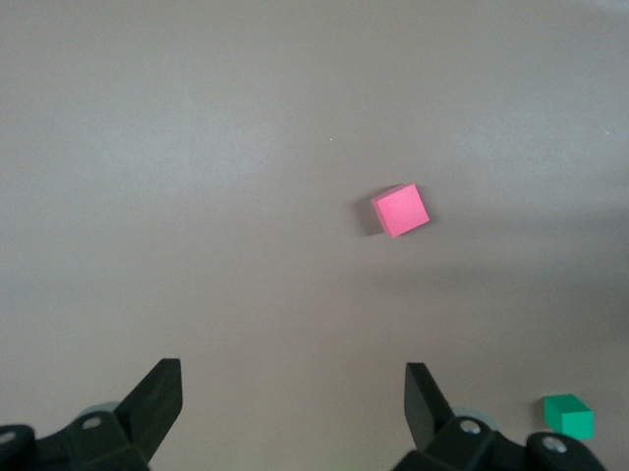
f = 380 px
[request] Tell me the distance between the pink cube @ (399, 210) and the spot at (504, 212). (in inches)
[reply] I get 7.6 inches.
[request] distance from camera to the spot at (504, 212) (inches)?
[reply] Its depth is about 24.0 inches.
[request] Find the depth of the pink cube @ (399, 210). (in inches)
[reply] That's 21.6 inches.
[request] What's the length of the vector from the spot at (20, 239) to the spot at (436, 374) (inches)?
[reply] approx 28.5 inches
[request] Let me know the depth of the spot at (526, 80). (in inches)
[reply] Around 22.8 inches.
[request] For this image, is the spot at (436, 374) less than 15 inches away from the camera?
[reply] No
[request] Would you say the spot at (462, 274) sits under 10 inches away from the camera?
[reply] No
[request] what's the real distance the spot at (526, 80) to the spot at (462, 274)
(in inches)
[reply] Best guess: 12.4 inches.
